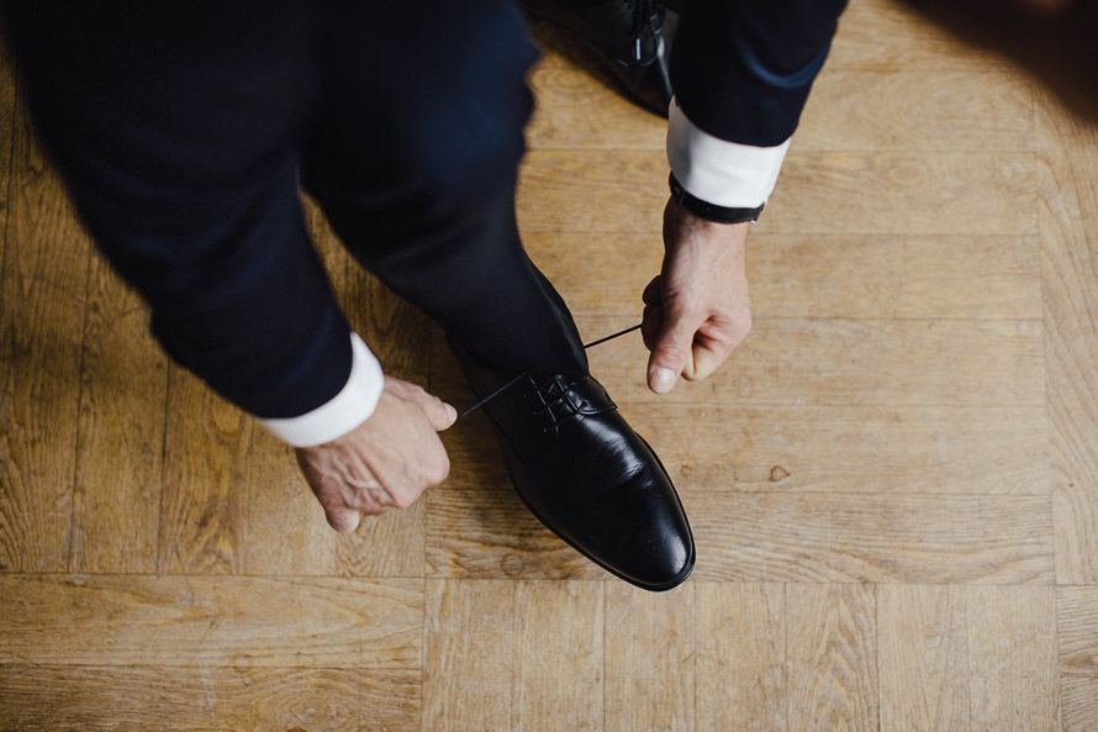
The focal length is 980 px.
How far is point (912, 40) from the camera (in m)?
0.965
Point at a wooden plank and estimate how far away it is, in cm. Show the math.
Location: (833, 366)
Endpoints: (433, 375), (1040, 361)
Size in pixels = sqrt((1040 - 433)^2 + (375 - 361)^2) = 607 px
Actual size ≈ 56.5 cm
Depth = focal length * actual size / size in pixels = 980 * 56.5 / 607 = 91.2 cm
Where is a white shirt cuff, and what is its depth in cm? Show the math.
Location: (338, 405)
Endpoints: (290, 443), (380, 367)
Size in pixels = sqrt((380 - 290)^2 + (443 - 367)^2) = 118 px
Actual size ≈ 7.7 cm
Depth = focal length * actual size / size in pixels = 980 * 7.7 / 118 = 63.9 cm
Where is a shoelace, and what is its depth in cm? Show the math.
Location: (548, 385)
Endpoints: (454, 422), (639, 328)
Size in pixels = sqrt((639 - 454)^2 + (422 - 328)^2) = 208 px
Actual size ≈ 17.6 cm
Depth = focal length * actual size / size in pixels = 980 * 17.6 / 208 = 82.9 cm
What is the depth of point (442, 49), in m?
0.563
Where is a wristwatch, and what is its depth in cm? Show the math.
Location: (711, 207)
Endpoints: (671, 194), (756, 220)
Size in pixels = sqrt((756 - 671)^2 + (220 - 194)^2) = 89 px
Actual size ≈ 6.0 cm
Depth = focal length * actual size / size in pixels = 980 * 6.0 / 89 = 66.1 cm
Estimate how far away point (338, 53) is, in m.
0.558
